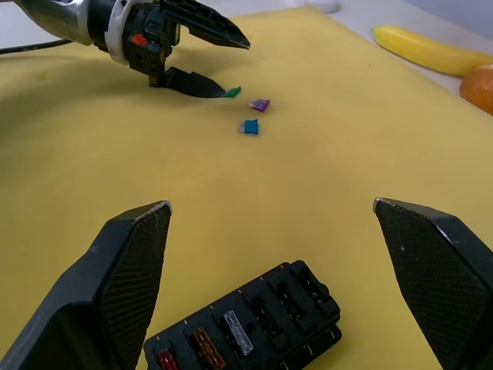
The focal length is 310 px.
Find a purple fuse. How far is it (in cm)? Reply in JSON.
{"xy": [259, 104], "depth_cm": 29.5}
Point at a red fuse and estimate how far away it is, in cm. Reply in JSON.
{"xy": [166, 358], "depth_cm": 12.8}
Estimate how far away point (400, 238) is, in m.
0.089
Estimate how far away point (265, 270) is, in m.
0.182
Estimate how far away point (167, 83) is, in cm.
30.2
